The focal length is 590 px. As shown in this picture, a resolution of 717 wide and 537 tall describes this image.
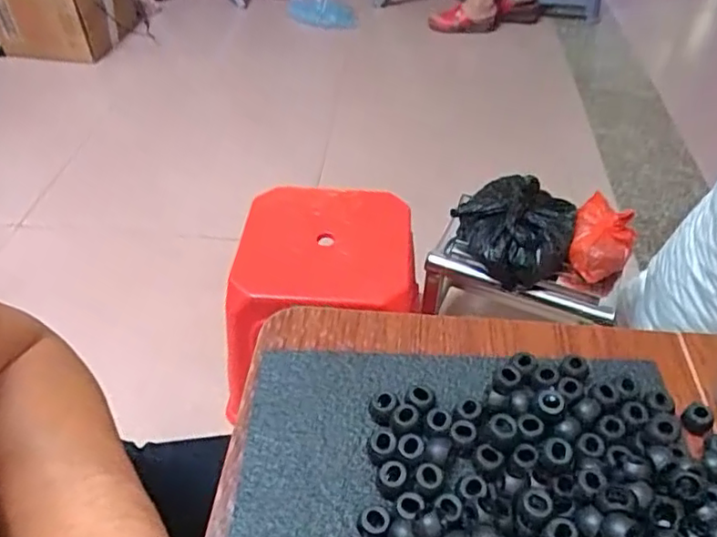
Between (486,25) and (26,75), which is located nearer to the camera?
(26,75)

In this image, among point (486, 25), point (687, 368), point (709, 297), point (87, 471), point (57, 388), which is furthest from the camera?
point (486, 25)

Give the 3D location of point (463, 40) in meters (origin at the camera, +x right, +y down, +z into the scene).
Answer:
(0.389, -0.843, 2.171)

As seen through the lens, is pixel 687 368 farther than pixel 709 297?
No

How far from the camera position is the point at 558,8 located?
92.93 inches

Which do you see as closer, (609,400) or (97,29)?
(609,400)

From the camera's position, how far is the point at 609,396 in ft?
1.103

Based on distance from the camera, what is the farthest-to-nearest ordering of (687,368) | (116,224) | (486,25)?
(486,25)
(116,224)
(687,368)

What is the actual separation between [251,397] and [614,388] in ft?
0.707

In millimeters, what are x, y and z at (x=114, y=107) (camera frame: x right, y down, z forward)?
(-702, -464, 1764)

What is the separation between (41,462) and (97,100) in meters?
1.728

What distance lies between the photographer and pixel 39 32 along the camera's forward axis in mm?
1799

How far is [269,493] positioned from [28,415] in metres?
0.121

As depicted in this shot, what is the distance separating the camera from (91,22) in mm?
1818

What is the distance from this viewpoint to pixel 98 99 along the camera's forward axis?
70.13 inches

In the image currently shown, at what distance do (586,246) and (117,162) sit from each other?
1310mm

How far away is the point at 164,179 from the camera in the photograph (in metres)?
1.624

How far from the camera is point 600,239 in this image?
0.889m

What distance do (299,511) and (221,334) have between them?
4.487 feet

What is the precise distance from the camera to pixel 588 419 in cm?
32.7

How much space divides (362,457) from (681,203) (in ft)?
4.169

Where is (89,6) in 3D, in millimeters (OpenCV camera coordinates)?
(-784, -768, 1795)

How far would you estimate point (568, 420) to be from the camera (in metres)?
0.324
